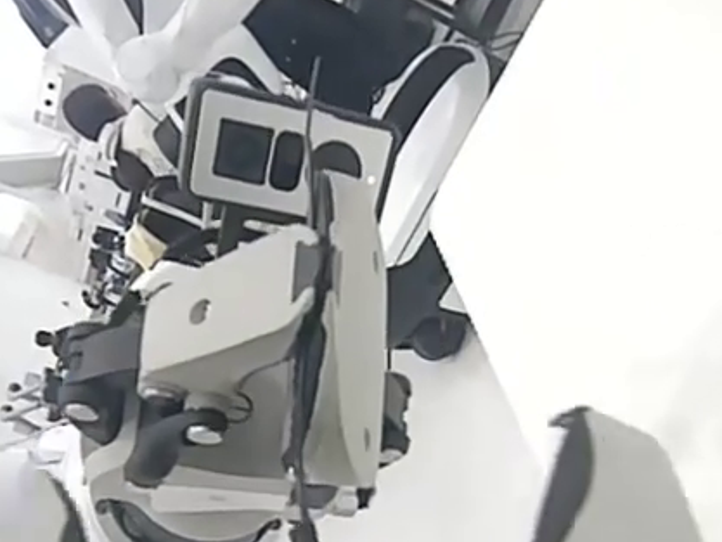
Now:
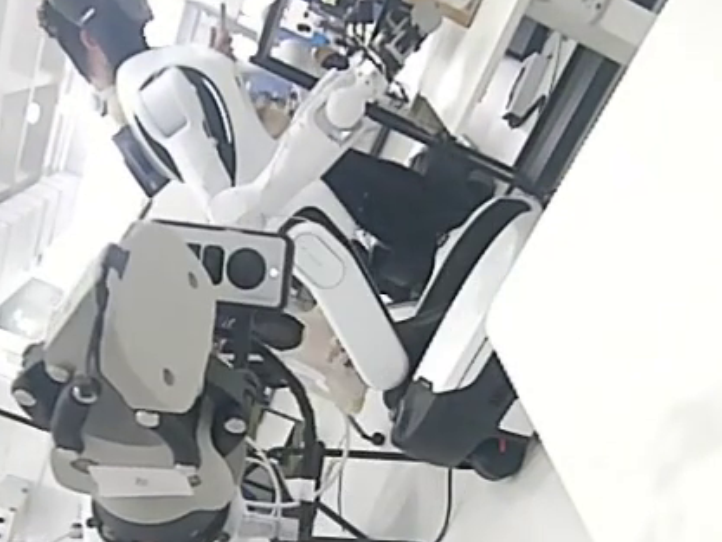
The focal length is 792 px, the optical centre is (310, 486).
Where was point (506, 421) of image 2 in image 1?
[445, 300]
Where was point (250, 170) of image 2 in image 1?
[159, 14]
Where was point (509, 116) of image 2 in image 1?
out of view
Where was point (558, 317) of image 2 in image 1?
[506, 221]
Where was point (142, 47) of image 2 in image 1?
out of view
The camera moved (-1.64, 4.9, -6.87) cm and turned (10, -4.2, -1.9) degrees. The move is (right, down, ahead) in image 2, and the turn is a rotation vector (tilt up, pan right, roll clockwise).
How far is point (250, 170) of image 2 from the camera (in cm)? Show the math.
In image 1: (159, 14)
Lens distortion: too large to triangulate
Depth ≈ 165.3 cm
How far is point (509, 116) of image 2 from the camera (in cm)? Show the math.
In image 1: out of view, so can't triangulate
Depth ≈ 249.8 cm
